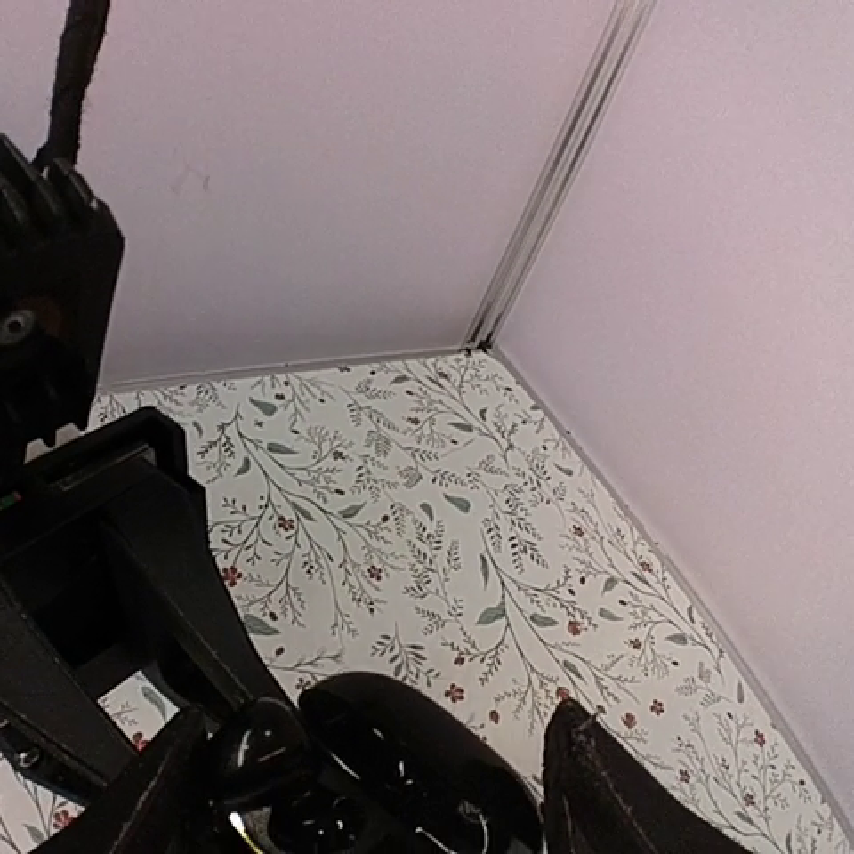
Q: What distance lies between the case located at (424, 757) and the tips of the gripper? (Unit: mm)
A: 10 mm, roughly.
